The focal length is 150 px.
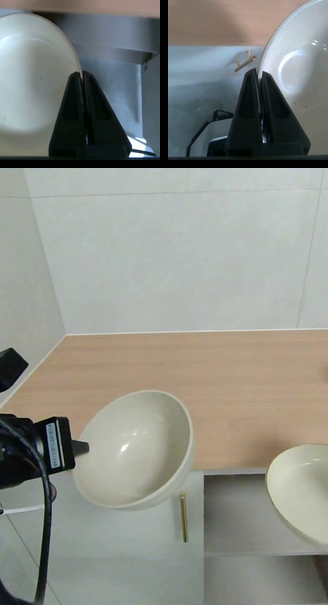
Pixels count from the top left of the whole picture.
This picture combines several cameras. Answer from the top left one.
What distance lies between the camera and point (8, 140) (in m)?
0.16

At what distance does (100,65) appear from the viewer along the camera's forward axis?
980 millimetres

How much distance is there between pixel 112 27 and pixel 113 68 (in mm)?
426

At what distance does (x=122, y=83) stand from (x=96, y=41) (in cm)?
45.8

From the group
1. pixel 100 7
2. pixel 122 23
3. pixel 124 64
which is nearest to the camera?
pixel 100 7

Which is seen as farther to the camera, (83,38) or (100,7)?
(83,38)

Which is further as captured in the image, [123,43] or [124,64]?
[124,64]

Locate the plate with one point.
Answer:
(15, 80)

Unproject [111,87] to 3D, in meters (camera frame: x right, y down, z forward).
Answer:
(0.199, 0.048, 0.968)

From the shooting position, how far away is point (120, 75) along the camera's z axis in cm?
95.4

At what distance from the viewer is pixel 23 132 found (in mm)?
166

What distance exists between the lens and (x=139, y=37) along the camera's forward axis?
55.1 centimetres

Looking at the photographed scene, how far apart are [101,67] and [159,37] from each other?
469 millimetres

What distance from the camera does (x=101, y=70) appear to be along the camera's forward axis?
979 millimetres

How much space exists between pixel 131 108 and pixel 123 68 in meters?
0.26

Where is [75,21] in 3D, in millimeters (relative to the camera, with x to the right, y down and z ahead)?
(-20, -240, 598)

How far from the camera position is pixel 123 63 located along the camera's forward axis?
95.0cm

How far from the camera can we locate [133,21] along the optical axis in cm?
55.5
